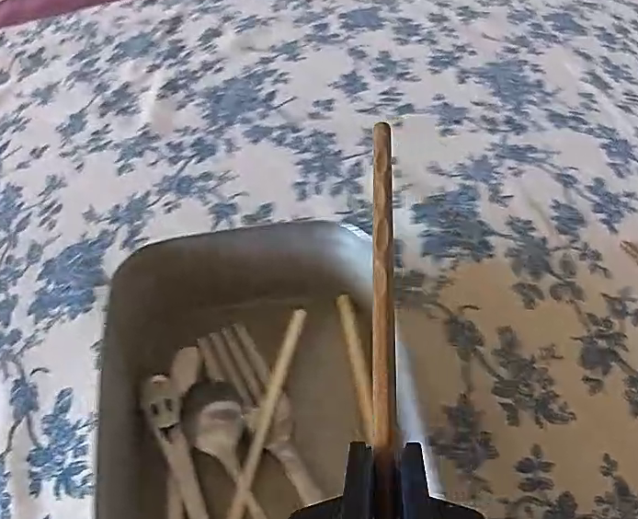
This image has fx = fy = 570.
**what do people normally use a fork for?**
it's used for picking up food and eating it.

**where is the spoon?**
the spoon is in the tray with the other utensils.

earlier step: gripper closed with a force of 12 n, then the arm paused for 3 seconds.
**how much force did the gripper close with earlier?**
it closed with a force of 12 n.

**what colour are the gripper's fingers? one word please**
black

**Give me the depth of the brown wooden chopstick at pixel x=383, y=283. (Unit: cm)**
15.2cm.

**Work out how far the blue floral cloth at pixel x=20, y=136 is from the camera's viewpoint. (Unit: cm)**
43.1cm.

